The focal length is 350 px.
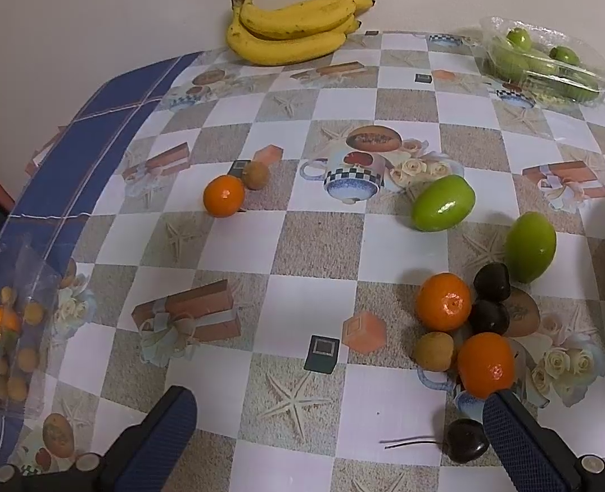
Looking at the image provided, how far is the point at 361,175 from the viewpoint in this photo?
303mm

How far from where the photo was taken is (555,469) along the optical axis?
0.05 metres

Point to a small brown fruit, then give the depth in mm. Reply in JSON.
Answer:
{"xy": [435, 351], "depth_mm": 190}

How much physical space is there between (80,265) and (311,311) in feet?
0.87

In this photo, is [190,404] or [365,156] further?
[365,156]

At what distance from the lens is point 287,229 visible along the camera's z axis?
28.7 centimetres

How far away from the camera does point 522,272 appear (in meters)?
0.21

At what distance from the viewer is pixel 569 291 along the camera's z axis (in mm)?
208

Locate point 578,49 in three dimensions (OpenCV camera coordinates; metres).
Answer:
(0.399, -0.320, 0.334)

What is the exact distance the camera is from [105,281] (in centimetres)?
30.1

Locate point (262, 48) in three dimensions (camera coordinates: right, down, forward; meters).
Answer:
(-0.062, -0.282, 0.434)

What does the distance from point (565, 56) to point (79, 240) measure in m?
0.69

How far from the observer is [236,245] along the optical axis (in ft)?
0.95

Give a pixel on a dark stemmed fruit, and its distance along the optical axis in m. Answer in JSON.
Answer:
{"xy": [466, 442], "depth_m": 0.158}

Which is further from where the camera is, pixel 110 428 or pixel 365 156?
pixel 365 156

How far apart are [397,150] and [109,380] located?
33.1 centimetres

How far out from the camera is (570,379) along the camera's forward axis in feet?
0.57

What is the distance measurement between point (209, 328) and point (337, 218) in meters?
0.13

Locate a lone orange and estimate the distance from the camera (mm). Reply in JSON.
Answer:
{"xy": [224, 196], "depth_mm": 287}

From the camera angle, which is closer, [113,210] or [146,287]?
[146,287]
